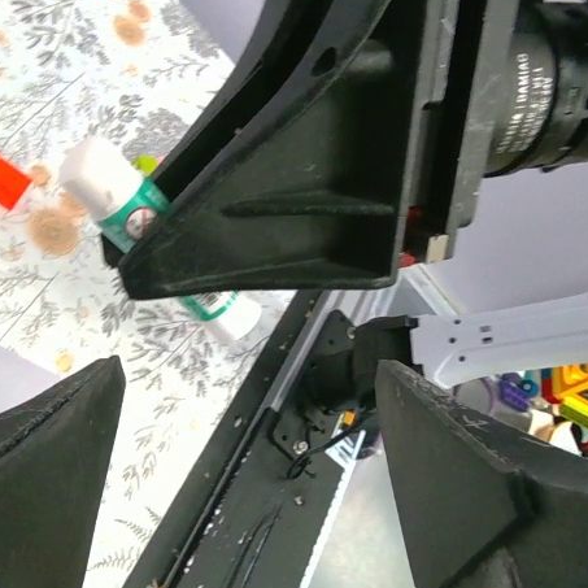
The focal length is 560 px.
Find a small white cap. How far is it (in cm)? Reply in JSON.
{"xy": [100, 178], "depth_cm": 14.3}
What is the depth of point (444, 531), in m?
0.100
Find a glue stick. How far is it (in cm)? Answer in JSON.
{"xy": [123, 201], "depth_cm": 14.8}
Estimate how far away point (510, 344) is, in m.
0.470
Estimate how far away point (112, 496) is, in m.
0.461
